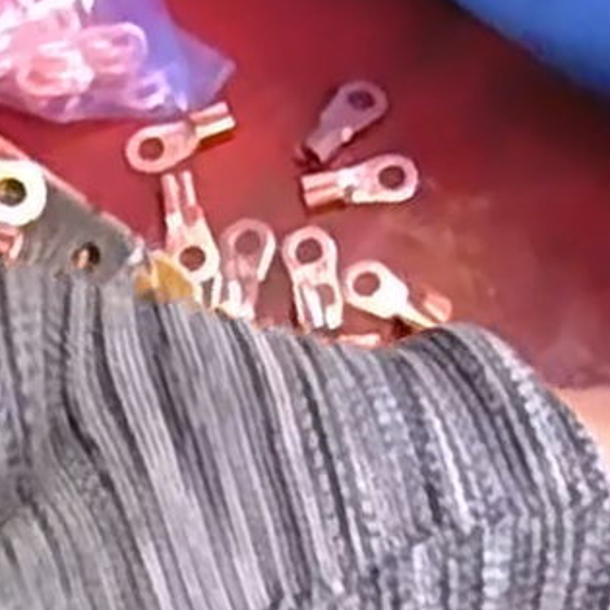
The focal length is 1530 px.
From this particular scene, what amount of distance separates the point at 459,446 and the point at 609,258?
15.8 centimetres

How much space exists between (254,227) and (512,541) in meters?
0.165

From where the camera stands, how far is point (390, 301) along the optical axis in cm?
32.8

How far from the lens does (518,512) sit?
18.4 cm

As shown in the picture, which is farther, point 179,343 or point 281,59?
point 281,59

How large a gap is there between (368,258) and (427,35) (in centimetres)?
6.0

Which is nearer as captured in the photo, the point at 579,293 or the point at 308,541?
the point at 308,541

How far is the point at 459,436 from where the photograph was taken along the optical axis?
0.186 metres

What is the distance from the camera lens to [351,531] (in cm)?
17.6

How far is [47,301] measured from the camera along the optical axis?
19.1cm

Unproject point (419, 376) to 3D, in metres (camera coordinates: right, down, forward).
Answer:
(0.014, 0.009, 0.193)

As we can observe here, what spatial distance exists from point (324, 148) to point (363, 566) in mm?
178

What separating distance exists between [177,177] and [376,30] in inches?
2.37

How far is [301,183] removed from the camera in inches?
13.40

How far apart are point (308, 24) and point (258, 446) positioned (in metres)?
0.201

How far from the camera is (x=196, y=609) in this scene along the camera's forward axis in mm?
170

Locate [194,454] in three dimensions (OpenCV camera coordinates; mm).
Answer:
(-13, 17, 177)

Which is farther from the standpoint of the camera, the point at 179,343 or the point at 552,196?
the point at 552,196

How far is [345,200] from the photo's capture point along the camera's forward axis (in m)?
0.340

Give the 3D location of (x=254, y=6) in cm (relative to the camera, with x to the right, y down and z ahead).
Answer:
(-1.2, -7.1, 36.5)

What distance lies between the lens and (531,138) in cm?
34.6
